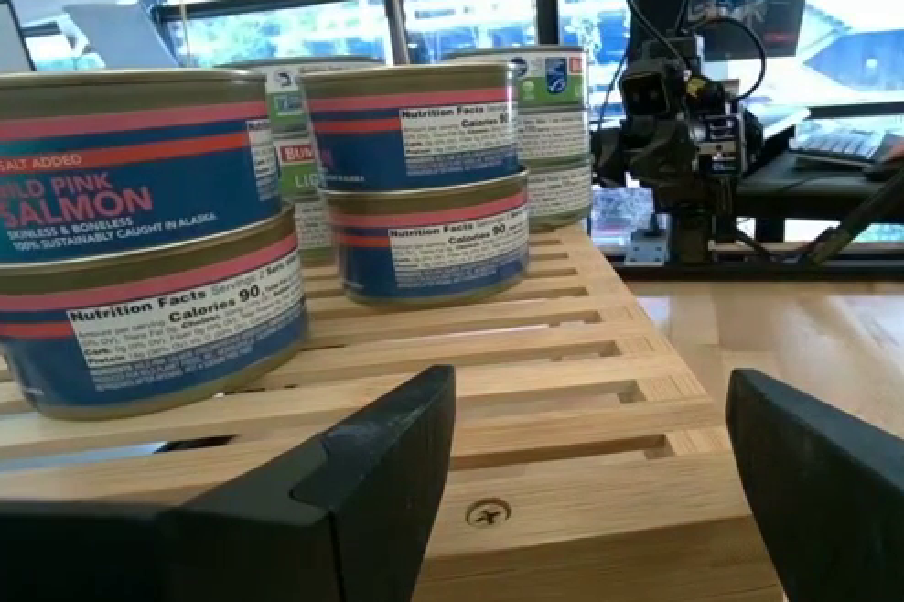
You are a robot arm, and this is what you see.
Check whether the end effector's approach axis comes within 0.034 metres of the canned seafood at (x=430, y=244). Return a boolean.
false
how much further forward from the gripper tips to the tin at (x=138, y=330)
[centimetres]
3.7 centimetres in the pointing direction.
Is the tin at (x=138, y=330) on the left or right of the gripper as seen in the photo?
I'm going with left.
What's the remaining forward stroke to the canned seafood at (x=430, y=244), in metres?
Around 0.107 metres to go.
